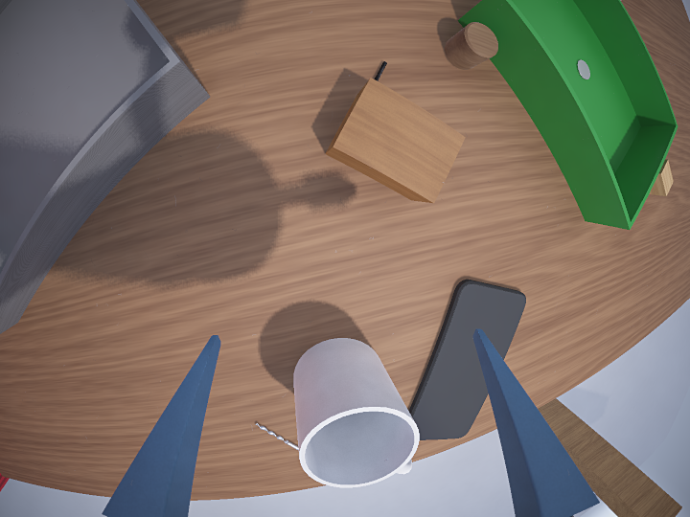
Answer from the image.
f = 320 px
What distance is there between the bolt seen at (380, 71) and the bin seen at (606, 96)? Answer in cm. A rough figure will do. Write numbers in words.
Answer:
Twenty-six centimetres.
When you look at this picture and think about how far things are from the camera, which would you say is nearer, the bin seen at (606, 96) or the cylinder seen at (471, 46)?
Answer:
The cylinder.
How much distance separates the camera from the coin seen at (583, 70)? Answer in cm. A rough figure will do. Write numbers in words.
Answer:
Twenty-one centimetres.
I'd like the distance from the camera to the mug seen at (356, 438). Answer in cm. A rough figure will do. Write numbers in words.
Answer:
Twenty-one centimetres.
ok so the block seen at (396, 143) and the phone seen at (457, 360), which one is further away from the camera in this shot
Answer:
The phone.
